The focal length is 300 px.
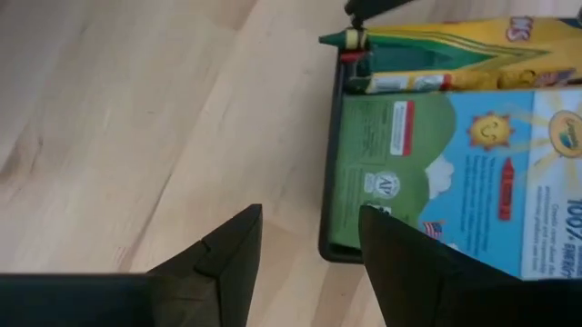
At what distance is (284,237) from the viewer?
190mm

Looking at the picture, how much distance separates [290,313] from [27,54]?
0.23 meters

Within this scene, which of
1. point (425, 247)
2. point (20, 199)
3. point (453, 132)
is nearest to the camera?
point (425, 247)

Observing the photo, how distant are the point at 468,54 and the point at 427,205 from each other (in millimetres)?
67

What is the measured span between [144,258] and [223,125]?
0.10 m

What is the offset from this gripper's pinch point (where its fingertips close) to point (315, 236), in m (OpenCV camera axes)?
(0.007, 0.028, 0.083)

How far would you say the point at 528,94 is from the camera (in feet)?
0.37

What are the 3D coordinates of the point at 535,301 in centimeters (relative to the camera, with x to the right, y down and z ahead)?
(3.3, 1.8, 3.9)

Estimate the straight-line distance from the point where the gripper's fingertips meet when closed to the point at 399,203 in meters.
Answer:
0.04

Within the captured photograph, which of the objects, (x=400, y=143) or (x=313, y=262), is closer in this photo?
(x=400, y=143)

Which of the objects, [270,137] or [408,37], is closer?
[408,37]

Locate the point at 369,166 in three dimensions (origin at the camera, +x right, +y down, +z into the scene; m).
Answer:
(0.037, 0.001, 0.136)

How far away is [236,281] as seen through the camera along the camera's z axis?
71 millimetres

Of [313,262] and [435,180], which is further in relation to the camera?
[313,262]

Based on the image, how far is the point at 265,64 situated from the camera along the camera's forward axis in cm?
19.2

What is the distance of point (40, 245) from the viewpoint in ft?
0.58

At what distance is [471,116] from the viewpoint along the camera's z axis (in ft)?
0.40

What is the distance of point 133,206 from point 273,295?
104mm

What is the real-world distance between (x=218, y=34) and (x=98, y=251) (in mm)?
155

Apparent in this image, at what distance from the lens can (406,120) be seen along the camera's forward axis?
131mm

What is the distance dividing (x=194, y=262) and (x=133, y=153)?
14.4cm

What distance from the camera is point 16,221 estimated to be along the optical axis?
0.573 feet

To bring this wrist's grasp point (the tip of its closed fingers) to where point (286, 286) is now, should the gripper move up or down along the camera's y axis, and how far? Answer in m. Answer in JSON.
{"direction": "down", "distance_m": 0.060}

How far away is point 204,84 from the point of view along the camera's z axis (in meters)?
0.19

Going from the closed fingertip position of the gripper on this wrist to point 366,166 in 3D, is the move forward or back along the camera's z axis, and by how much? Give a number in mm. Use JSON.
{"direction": "forward", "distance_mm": 27}

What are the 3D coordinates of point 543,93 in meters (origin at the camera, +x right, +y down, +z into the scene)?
(0.097, -0.028, 0.112)

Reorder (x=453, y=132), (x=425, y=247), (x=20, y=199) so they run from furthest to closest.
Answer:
(x=20, y=199) > (x=453, y=132) > (x=425, y=247)
